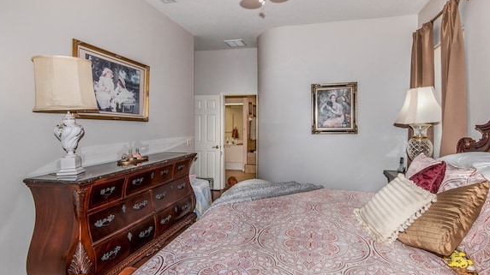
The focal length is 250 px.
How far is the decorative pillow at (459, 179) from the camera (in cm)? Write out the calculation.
Opposite edges: (438, 191), (485, 179)
Real size ≈ 26.7 cm
Apparent size = sqrt((485 - 438)^2 + (191 - 179)^2) = 49 px
Depth = focal length * real size / apparent size = 250 * 26.7 / 49 = 136.2 cm
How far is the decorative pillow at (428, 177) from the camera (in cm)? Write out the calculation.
Opposite edges: (442, 161), (427, 190)
Real size ≈ 20.3 cm
Apparent size = sqrt((442 - 427)^2 + (190 - 161)^2) = 33 px
Depth = focal length * real size / apparent size = 250 * 20.3 / 33 = 153.8 cm
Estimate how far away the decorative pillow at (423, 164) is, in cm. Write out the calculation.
Opposite edges: (405, 176), (437, 159)
Real size ≈ 26.8 cm
Apparent size = sqrt((437 - 405)^2 + (176 - 159)^2) = 36 px
Depth = focal length * real size / apparent size = 250 * 26.8 / 36 = 186.1 cm
